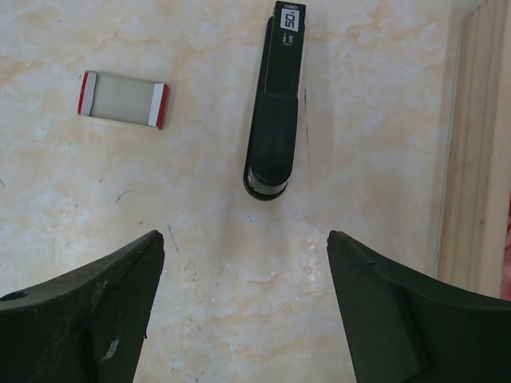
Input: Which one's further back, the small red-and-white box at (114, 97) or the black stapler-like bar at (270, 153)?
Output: the small red-and-white box
